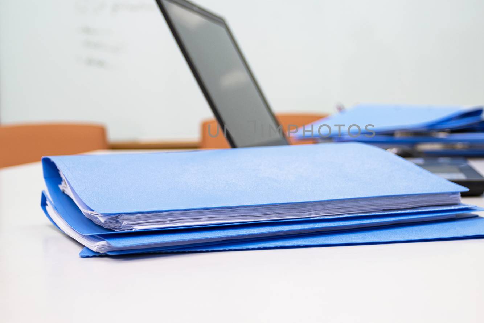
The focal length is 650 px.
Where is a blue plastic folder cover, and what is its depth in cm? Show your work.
Position in the image: (229, 233)
Opposite edges: (61, 229), (483, 208)
Size in the image = sqrt((483 - 61)^2 + (229 - 208)^2) = 423 px
True size ≈ 29.3 cm
Depth = focal length * true size / size in the image = 650 * 29.3 / 423 = 45.0 cm
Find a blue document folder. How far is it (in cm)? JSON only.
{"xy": [359, 235], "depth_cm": 46.1}
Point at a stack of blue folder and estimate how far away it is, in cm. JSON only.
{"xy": [254, 198], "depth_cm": 45.1}
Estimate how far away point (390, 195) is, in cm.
46.8
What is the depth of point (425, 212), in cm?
48.1
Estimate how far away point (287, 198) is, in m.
0.455
